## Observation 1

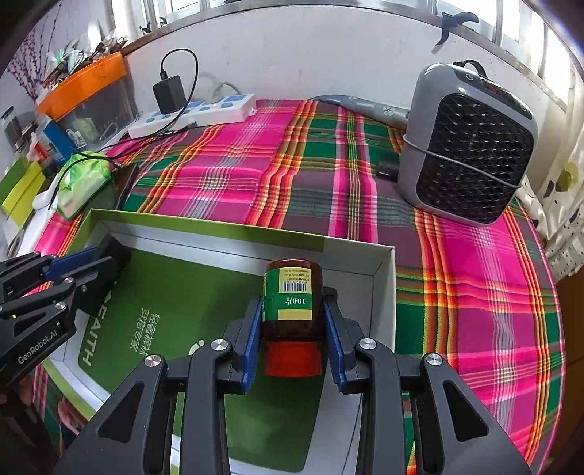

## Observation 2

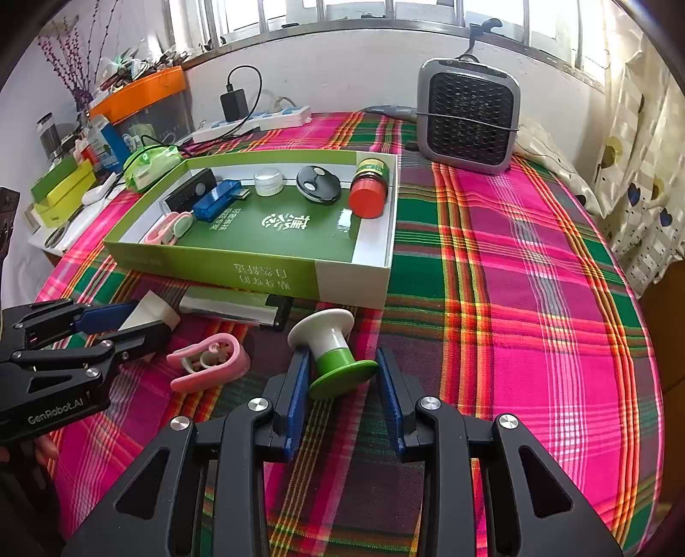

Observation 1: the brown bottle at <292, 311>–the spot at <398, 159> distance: 8.7 inches
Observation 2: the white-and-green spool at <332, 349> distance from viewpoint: 4.4 inches
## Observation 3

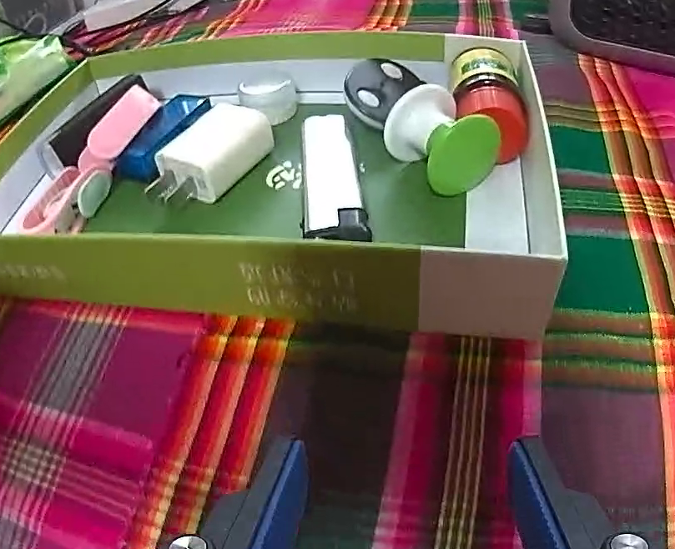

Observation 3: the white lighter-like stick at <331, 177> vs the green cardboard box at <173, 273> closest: the green cardboard box
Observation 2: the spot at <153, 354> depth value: 5.4 inches
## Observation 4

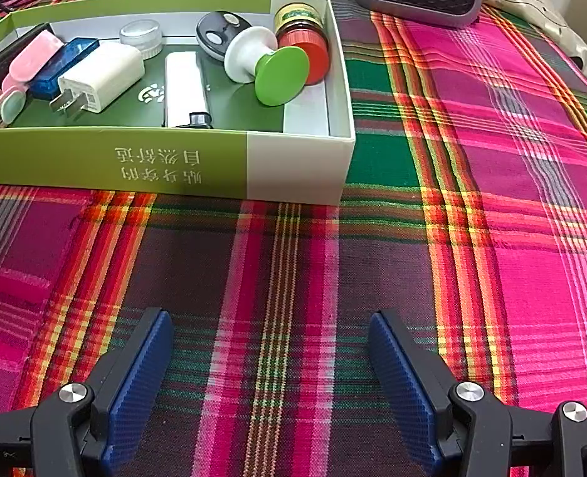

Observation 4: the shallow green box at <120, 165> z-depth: 5.4 inches
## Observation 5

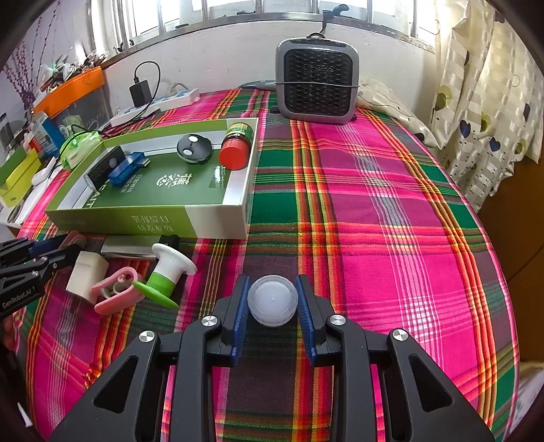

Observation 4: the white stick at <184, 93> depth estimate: 6.8 inches
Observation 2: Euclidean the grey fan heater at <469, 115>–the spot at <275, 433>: 12.1 inches
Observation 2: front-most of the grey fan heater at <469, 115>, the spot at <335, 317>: the spot at <335, 317>
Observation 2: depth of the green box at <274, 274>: 5.6 inches
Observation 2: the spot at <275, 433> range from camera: 2.8 inches
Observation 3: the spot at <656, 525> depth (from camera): 3.9 inches
